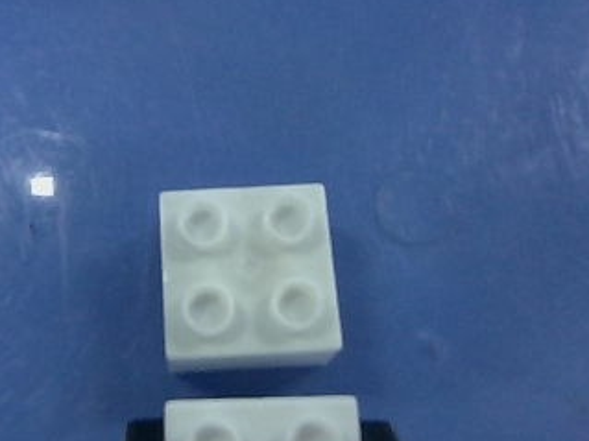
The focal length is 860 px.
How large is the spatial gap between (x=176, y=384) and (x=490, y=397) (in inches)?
2.47

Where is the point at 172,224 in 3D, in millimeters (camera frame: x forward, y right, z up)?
(165, -23, -1)

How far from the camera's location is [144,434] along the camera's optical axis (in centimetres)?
15.3

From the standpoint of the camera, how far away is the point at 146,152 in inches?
7.39

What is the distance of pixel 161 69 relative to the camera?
0.19 meters

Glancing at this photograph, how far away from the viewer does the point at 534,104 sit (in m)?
0.20

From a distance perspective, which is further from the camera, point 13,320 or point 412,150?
point 412,150

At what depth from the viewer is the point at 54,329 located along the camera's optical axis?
174 millimetres

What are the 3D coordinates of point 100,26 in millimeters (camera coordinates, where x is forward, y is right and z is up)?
(196, -45, 45)

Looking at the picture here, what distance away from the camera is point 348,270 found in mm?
185

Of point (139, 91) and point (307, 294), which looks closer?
point (307, 294)

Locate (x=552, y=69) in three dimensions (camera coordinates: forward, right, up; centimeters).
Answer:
(20.4, 5.9, 3.5)

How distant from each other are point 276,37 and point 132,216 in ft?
0.18

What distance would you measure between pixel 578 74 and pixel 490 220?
0.140 ft

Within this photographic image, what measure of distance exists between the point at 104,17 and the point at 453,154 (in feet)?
0.28

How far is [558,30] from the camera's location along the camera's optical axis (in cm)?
20.7

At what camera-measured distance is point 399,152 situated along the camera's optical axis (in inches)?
7.63

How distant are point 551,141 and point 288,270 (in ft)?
0.24

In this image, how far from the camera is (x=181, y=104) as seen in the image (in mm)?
192

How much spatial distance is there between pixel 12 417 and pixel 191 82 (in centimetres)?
8.2

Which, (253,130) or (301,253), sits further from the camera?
(253,130)
